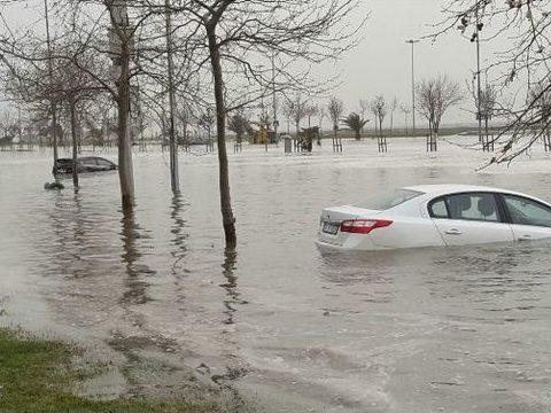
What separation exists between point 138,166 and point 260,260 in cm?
4666

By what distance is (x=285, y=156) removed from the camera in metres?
66.8

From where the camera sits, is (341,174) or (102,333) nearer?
(102,333)

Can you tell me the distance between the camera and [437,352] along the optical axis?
7.59 meters

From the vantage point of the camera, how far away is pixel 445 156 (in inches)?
2248

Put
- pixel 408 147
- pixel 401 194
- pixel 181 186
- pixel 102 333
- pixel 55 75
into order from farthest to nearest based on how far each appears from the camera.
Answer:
1. pixel 408 147
2. pixel 181 186
3. pixel 55 75
4. pixel 401 194
5. pixel 102 333

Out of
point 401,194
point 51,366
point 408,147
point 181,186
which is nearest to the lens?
point 51,366

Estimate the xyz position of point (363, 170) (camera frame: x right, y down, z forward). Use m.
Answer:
(4.14, -1.71, 41.27)

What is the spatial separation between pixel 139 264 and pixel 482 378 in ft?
26.2

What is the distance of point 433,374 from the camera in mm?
6893

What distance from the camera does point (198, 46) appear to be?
1500 cm

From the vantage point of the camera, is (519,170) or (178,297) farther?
(519,170)

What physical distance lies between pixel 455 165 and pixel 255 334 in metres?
36.6

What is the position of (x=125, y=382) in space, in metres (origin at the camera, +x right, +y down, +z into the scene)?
(-1.13, 1.33, 6.64)

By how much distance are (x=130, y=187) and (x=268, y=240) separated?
9911 millimetres

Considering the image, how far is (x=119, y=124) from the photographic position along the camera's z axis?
24000 millimetres

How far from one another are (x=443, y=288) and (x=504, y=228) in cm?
270

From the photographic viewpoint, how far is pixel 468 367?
7039 mm

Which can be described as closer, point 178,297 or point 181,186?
point 178,297

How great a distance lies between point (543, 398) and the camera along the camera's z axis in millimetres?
6149

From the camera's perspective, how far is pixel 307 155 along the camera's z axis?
6796cm

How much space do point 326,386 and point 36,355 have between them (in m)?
2.53

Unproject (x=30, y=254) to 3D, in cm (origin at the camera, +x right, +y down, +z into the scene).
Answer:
(-436, 85, 1568)
